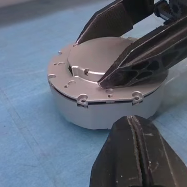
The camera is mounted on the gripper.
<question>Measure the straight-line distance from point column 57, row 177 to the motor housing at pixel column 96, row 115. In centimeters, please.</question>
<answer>4.6</answer>
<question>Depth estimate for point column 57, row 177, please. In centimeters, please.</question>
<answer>12.8</answer>
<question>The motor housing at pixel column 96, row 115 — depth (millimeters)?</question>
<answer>135</answer>
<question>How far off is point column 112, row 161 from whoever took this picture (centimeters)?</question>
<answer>6.6</answer>
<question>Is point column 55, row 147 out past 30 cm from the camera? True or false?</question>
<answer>false</answer>
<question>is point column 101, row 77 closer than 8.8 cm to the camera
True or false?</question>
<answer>false</answer>
